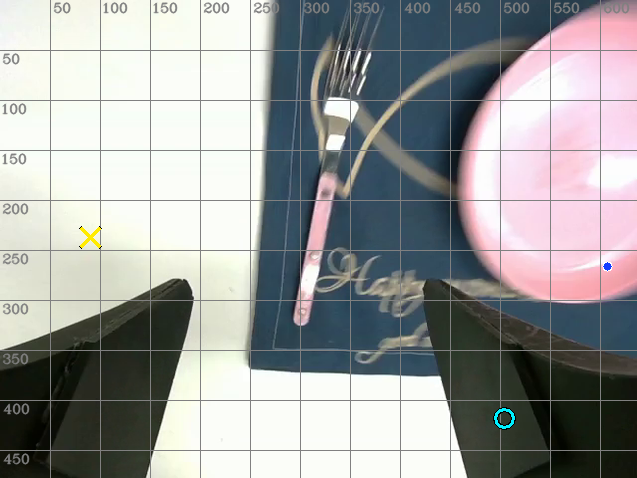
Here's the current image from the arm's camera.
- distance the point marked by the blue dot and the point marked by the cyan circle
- 28.8 centimetres or so.
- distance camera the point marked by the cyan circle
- The point marked by the cyan circle sits about 8.6 centimetres away.
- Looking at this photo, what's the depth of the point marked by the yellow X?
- Roughly 27.6 centimetres.
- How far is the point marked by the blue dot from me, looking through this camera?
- Approximately 30.5 centimetres.
